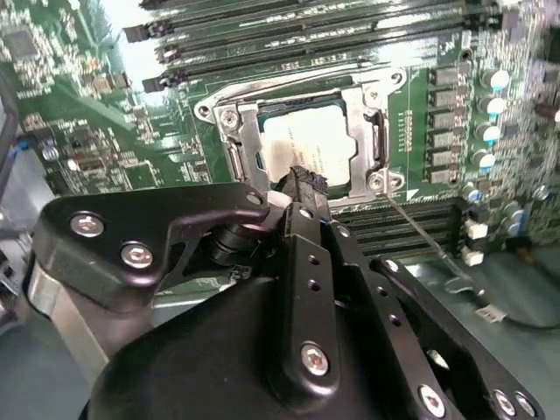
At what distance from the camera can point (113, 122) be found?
0.176 meters

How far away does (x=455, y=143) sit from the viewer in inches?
7.07

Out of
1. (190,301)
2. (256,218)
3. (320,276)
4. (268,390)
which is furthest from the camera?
(190,301)

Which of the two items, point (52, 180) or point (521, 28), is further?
point (52, 180)

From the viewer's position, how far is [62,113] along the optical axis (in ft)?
0.569

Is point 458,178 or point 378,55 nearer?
point 378,55

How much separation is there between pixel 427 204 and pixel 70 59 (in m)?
0.198

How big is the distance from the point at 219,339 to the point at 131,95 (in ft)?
0.474

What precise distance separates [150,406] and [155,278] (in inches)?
0.94

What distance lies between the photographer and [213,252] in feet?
0.351

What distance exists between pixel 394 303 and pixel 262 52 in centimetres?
12.1

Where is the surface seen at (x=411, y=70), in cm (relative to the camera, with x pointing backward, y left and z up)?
(-16.2, -6.3, 6.5)

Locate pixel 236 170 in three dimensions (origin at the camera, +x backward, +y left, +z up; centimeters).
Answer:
(-18.3, 2.2, 2.0)

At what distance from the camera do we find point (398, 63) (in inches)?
6.29

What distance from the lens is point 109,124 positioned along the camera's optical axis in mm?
177

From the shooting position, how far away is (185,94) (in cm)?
16.9

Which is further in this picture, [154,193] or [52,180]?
[52,180]

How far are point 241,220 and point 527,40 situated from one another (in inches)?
6.08

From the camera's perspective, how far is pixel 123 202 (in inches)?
3.13

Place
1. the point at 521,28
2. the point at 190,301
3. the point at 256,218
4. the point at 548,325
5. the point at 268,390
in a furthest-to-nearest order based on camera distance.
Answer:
the point at 190,301, the point at 548,325, the point at 521,28, the point at 256,218, the point at 268,390

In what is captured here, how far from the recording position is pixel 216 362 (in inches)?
2.37

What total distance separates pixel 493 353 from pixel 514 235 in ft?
0.256

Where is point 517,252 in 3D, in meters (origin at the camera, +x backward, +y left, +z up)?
(-0.216, -0.150, -0.028)
